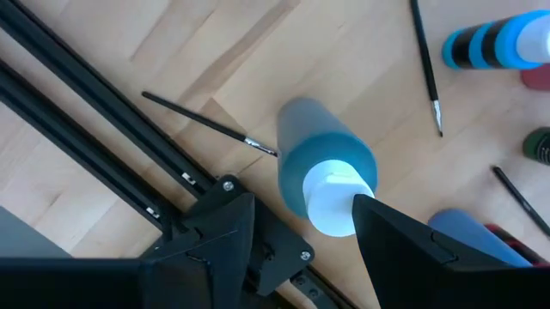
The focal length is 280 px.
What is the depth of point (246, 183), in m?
0.285
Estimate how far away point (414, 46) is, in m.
0.241
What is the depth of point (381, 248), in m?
0.083
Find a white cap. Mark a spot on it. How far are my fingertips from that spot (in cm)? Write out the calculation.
Where the fingertips would meet: at (303, 205), depth: about 11.0 cm
White cap: at (534, 39), depth: about 15.7 cm
Forward = object depth - fingertip depth = 15.7 - 11.0 = 4.7 cm
Right of the fingertips: about 13.6 cm
Down from the fingertips: about -8.6 cm
Distance = sqrt(forward^2 + right^2 + down^2) = sqrt(4.7^2 + 13.6^2 + (-8.6)^2) = 16.8 cm
